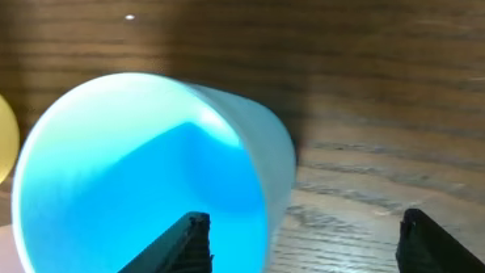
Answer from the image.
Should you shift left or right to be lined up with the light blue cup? To reach the light blue cup, the hand has to go left.
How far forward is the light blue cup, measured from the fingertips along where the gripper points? For the fingertips to be even with the light blue cup, the arm must advance 7.4 cm.
